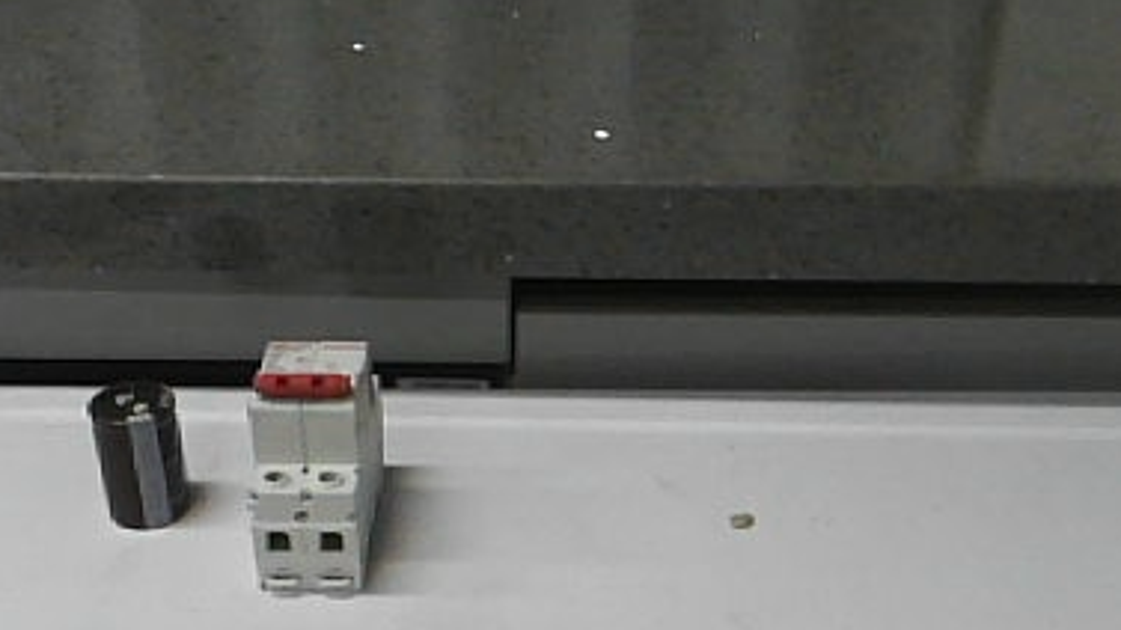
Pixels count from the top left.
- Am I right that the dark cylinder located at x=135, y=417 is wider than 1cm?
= yes
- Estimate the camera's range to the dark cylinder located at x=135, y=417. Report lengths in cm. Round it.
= 50
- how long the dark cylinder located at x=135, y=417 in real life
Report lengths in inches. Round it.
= 2
